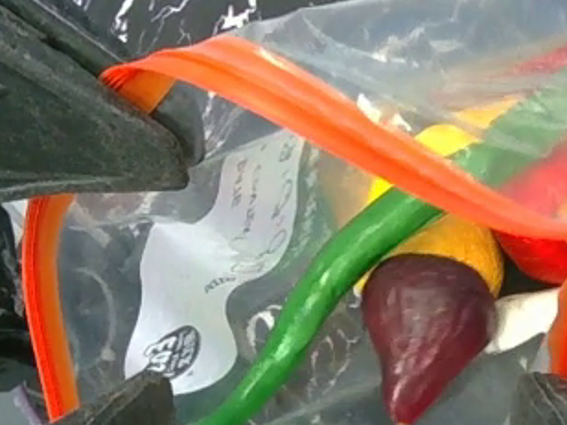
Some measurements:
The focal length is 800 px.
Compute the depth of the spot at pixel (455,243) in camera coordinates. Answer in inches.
Approx. 11 in.
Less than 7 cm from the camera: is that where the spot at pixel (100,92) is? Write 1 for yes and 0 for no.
0
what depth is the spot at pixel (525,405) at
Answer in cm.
Approx. 13 cm.
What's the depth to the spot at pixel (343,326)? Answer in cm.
Approx. 42 cm.
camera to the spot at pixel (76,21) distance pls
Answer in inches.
Approx. 6 in.
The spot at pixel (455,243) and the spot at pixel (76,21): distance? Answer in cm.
Approx. 16 cm.
